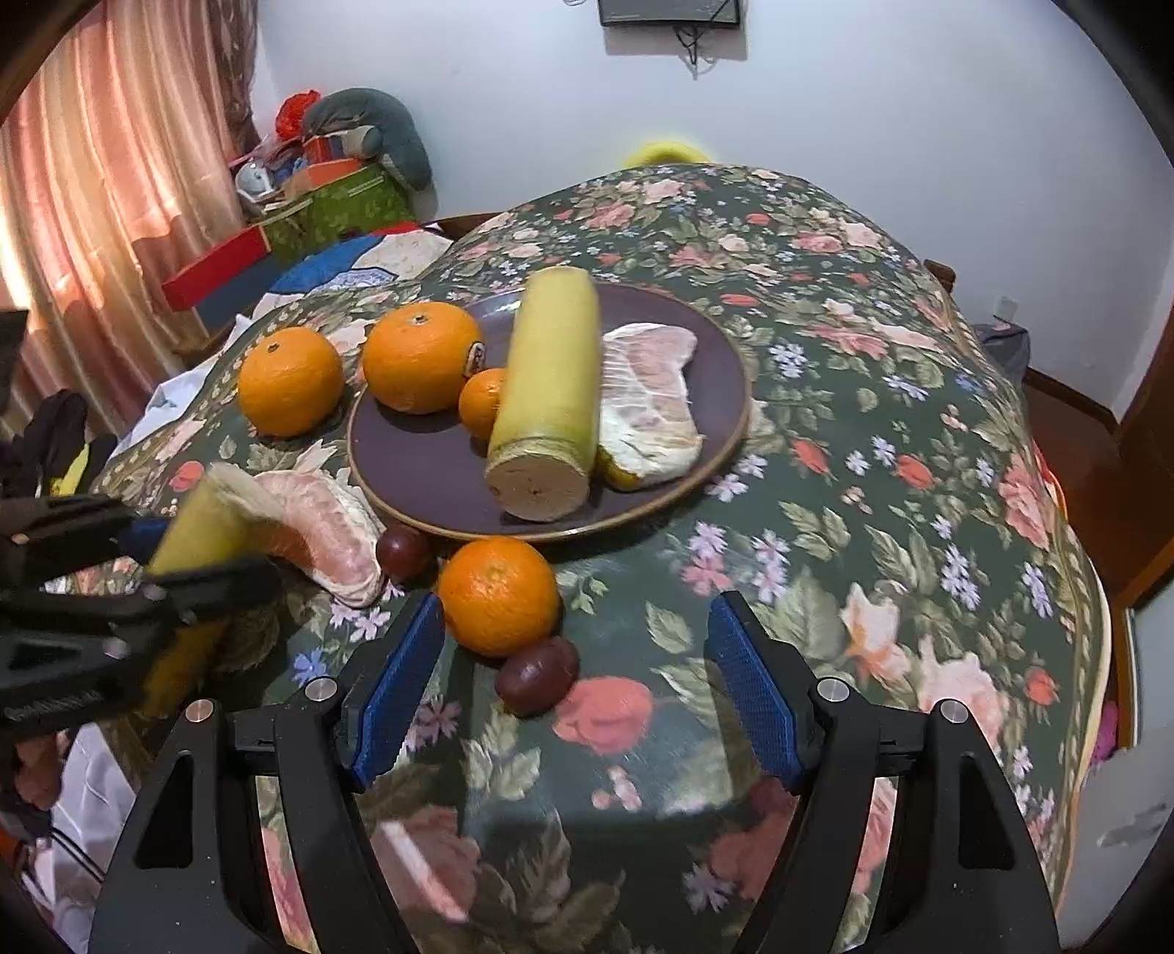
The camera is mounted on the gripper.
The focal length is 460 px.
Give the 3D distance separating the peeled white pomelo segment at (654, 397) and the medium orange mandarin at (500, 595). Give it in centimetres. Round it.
That's roughly 10 cm.

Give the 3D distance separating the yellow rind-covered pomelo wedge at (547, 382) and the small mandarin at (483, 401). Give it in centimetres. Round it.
That's roughly 4 cm.

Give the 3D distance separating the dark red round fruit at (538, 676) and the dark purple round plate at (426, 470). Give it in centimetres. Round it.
That's roughly 11 cm.

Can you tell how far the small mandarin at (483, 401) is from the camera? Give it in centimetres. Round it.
About 18 cm.

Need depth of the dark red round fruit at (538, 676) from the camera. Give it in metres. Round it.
That's 0.12 m.

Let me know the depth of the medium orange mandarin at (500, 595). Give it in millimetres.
Maybe 121 mm.

